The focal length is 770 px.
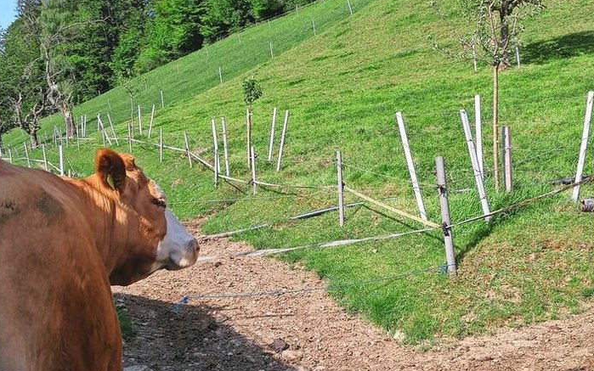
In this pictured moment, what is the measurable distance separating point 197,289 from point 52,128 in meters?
53.0

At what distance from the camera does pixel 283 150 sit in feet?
67.1

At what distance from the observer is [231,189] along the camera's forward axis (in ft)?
59.3

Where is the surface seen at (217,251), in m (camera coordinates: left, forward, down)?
(1.28, 12.75, 1.08)

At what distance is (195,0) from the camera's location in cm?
7812

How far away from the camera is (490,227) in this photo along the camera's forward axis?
988cm

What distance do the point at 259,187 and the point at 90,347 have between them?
570 inches

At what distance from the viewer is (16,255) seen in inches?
99.1

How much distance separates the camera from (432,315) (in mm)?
7804

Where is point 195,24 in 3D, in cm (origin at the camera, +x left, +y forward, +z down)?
(1003, 7729, -1610)

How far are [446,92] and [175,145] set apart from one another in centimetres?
931

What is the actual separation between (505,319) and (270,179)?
10.6 metres

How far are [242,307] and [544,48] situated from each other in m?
22.0

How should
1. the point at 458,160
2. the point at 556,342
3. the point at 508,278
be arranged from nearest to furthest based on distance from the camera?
the point at 556,342 → the point at 508,278 → the point at 458,160

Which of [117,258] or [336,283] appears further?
[336,283]

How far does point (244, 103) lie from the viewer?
33.5 metres

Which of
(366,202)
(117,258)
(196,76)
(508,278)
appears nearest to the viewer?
(117,258)

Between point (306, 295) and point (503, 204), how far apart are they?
10.9 feet

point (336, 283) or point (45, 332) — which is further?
point (336, 283)

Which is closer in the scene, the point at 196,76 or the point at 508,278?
the point at 508,278

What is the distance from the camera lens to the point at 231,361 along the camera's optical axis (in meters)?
7.17

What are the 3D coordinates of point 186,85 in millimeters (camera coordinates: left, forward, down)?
(7268, 51390, -6640)

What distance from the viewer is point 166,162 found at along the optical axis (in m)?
24.5
